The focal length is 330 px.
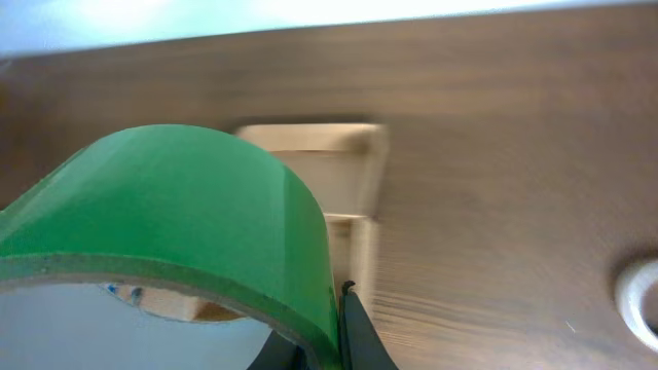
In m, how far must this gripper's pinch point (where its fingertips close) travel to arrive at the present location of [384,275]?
0.350

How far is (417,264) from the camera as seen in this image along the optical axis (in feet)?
1.374

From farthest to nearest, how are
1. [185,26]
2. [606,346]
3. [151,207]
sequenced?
1. [185,26]
2. [606,346]
3. [151,207]

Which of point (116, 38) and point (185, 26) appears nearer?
point (185, 26)

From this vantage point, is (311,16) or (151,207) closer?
(151,207)

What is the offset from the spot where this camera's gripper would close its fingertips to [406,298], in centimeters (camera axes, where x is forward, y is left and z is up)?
(31.9, -10.1, -10.8)

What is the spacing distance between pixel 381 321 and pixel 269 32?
476 mm

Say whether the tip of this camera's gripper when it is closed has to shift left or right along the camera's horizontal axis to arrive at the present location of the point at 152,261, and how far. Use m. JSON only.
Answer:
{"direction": "left", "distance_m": 0.030}

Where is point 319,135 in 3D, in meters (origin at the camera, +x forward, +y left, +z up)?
(0.463, 0.009, 0.067)

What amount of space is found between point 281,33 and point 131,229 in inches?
21.72

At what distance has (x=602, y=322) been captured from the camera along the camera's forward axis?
0.357 meters

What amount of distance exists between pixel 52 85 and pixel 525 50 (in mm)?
856

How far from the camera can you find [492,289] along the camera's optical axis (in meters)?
0.391

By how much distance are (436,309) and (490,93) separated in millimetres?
288

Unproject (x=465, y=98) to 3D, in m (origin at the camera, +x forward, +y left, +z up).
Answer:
(0.446, -0.187, 0.115)

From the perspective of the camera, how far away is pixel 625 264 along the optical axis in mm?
362

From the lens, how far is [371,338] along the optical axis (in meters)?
0.066

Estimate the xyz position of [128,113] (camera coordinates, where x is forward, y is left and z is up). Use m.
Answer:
(0.603, 0.360, 0.128)

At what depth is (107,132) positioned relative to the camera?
0.606 meters

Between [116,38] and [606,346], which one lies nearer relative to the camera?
[606,346]

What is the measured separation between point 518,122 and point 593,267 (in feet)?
0.615

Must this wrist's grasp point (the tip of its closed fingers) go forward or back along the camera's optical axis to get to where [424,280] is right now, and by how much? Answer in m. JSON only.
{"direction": "forward", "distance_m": 0.318}

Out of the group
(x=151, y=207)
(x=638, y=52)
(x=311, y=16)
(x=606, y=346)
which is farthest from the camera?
(x=311, y=16)

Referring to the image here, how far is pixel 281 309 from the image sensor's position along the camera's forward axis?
65 mm

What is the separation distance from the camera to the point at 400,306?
41.4cm

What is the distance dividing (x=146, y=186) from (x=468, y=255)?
40.6 cm

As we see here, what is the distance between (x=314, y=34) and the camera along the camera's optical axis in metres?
0.530
